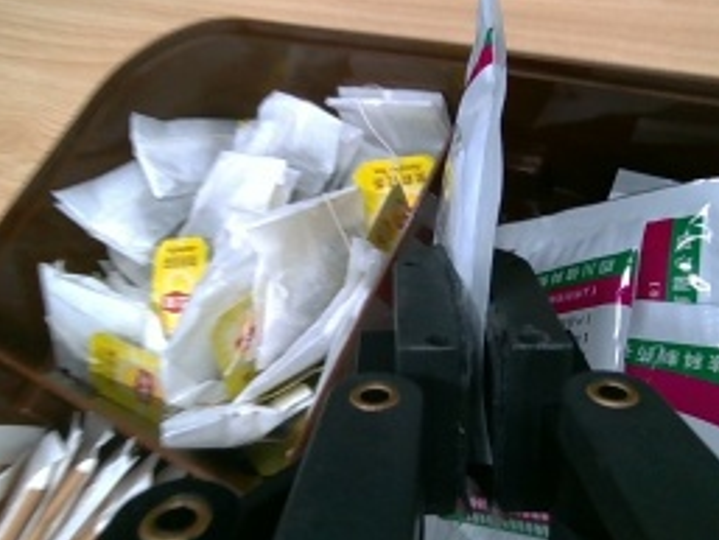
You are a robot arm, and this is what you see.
camera-to-surface at 6,261 distance (millimeters) ... 200
the surface at 393,409 z-depth (millimeters) ... 68
the surface at 311,258 observed depth (millimeters) ... 170
the surface at 281,334 distance from lens (millimeters) ... 166
